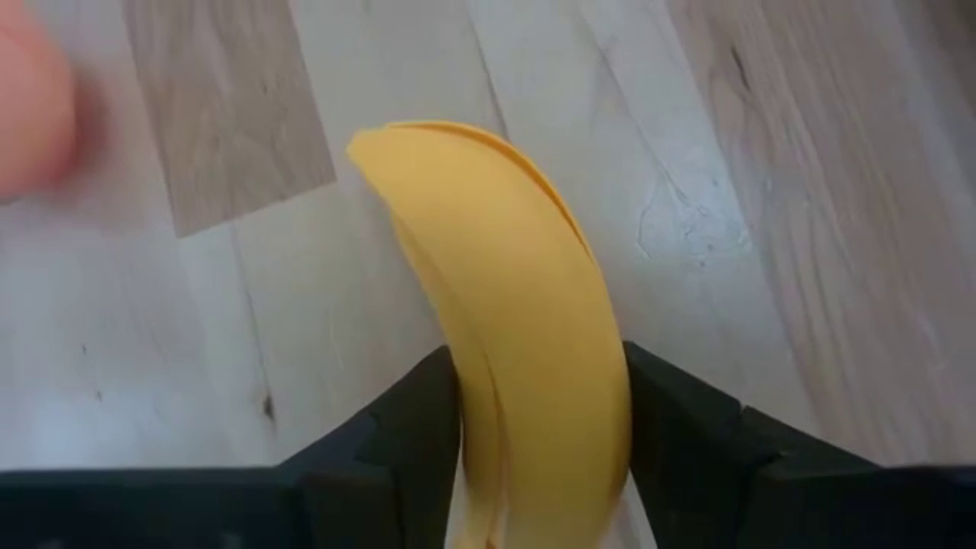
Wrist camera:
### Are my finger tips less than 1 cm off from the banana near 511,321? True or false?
false

